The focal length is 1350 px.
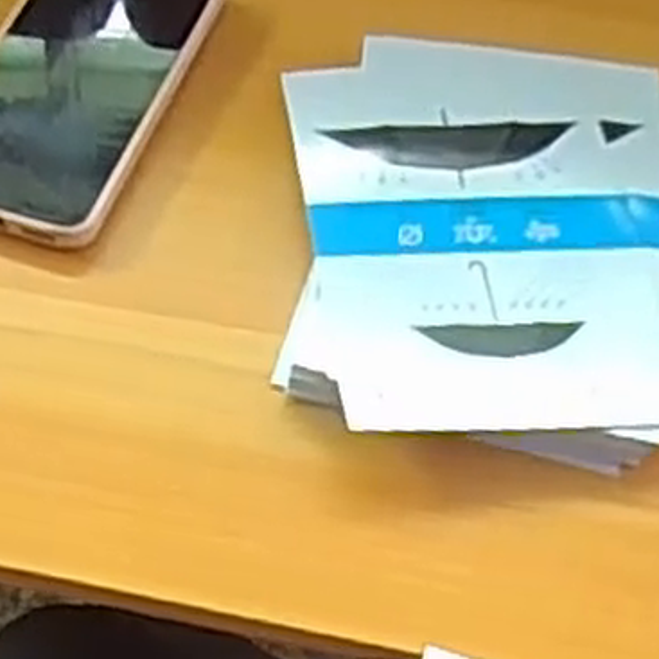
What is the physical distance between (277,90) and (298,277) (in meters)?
0.099

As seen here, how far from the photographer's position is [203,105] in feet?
1.813

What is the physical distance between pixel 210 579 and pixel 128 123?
190 mm

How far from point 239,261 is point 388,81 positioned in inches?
4.19

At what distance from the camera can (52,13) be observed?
0.571 m

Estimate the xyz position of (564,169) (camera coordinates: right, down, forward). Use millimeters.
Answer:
(87, -59, 534)

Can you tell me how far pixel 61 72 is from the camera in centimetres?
54.8

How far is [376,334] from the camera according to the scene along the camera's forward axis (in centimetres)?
47.0

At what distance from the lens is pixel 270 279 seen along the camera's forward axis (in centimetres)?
50.0

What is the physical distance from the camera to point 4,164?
512mm

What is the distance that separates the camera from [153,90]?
552 mm

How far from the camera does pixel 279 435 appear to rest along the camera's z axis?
462mm

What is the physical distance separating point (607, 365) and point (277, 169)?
149 millimetres

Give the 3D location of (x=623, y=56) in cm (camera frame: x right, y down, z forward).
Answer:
(12.1, -11.2, 60.1)

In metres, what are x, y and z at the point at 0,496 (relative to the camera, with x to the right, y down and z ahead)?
(-0.110, 0.055, 0.443)

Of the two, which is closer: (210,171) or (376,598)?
(376,598)

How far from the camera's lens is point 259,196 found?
0.525 metres

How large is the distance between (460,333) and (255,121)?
134 millimetres

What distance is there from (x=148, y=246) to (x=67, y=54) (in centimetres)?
10.3

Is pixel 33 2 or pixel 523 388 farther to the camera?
pixel 33 2

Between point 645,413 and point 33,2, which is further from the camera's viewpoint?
point 33,2
